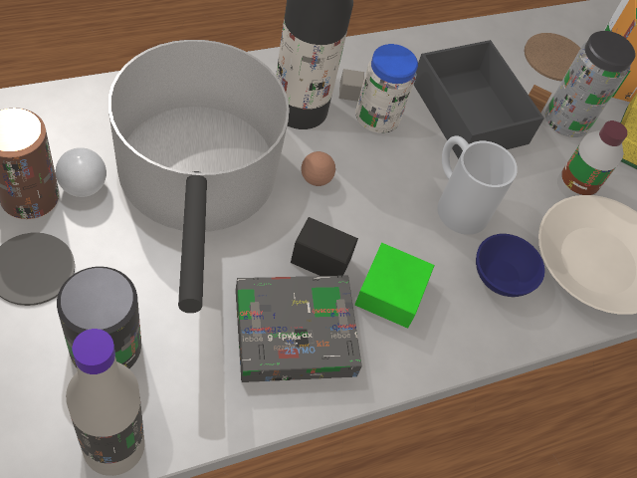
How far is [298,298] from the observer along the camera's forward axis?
86.9 cm

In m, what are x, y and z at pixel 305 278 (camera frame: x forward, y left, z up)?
(0.884, 0.015, -0.044)

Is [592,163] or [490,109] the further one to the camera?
[490,109]

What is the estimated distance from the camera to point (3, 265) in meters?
0.867

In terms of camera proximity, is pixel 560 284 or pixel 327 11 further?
pixel 560 284

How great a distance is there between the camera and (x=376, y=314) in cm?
90.5

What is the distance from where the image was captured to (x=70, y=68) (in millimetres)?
2016

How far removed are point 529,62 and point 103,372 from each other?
825mm

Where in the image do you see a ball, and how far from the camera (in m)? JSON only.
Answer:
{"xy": [81, 172], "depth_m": 0.891}

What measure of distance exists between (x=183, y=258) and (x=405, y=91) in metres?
0.388

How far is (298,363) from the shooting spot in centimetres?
82.7

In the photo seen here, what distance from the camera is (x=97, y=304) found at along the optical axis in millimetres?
743

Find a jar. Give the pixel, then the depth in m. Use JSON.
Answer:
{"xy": [589, 83], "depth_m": 1.015}

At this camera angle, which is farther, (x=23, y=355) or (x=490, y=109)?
(x=490, y=109)

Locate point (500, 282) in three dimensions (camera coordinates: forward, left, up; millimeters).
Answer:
(951, -218, -52)

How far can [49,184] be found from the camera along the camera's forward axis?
87.9 cm

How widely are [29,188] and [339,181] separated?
0.370m

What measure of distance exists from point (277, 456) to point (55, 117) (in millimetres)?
850

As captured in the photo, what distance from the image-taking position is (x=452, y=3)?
237.2cm
